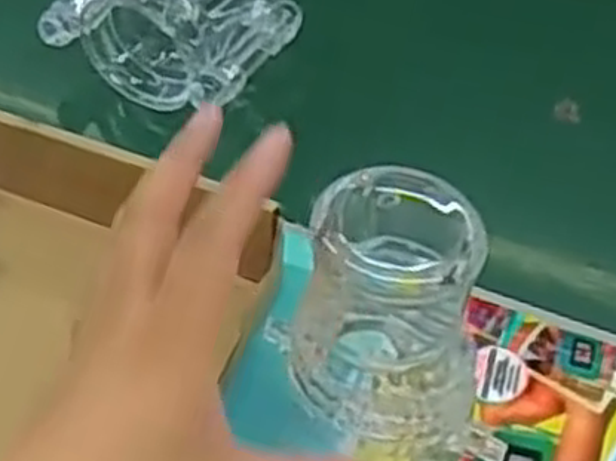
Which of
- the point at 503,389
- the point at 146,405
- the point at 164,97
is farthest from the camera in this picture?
the point at 164,97

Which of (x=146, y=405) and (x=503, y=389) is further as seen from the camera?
(x=503, y=389)

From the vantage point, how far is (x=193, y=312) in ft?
1.037

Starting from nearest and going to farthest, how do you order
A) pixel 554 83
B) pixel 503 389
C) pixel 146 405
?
pixel 146 405 → pixel 503 389 → pixel 554 83

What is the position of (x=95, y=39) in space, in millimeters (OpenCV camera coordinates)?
(-126, -114, 616)

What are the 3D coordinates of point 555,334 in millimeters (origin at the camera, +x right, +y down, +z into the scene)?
(117, 49, 510)

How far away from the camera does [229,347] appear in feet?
1.438

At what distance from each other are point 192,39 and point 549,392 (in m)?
0.273

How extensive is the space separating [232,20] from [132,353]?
1.109 feet

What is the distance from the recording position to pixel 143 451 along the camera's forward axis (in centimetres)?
30.0

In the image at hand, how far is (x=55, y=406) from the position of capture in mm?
310

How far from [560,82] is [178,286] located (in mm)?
701

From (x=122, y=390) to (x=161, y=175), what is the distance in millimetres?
74

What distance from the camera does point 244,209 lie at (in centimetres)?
32.3

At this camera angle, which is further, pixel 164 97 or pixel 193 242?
pixel 164 97

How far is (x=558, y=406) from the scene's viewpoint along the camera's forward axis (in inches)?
19.14

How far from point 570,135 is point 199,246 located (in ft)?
2.335

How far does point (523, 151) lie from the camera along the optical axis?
987mm

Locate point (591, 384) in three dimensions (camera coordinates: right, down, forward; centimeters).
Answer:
(12.9, 7.1, 49.3)

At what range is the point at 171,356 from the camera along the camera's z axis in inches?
12.21

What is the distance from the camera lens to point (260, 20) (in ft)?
1.994

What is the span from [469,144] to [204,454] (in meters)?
0.728

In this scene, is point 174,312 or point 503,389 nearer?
point 174,312
